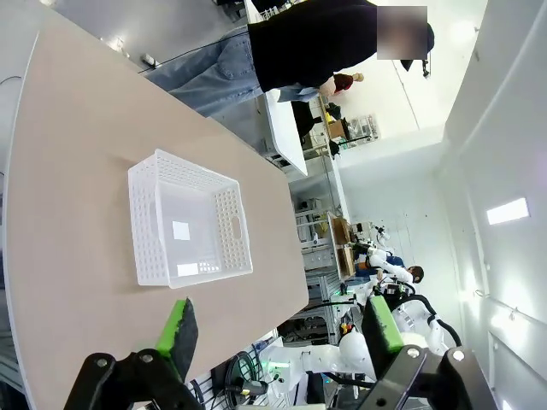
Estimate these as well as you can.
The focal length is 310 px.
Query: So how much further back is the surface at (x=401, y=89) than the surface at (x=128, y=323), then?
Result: Around 3.56 metres, I think.
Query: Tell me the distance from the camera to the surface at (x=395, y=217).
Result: The depth is 4.53 metres.
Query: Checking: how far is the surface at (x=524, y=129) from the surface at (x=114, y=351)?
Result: It's about 3.12 metres.
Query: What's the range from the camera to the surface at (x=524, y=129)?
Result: Close to 2.04 metres.
